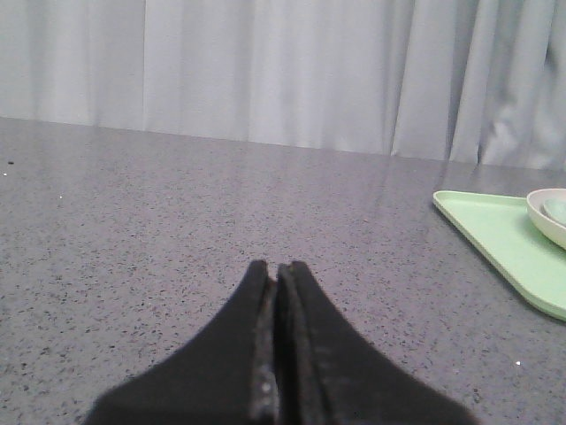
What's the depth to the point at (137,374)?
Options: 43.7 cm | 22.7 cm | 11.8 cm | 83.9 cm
22.7 cm
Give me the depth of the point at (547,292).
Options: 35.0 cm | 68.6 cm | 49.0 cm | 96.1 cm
35.0 cm
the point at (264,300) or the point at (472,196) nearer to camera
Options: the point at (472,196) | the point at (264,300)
the point at (264,300)
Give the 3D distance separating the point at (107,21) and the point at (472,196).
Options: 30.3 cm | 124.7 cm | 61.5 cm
61.5 cm
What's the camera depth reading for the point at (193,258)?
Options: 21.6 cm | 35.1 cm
35.1 cm
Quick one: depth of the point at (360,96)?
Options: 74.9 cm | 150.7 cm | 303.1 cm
74.9 cm
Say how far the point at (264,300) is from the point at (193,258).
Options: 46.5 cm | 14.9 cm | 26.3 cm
26.3 cm
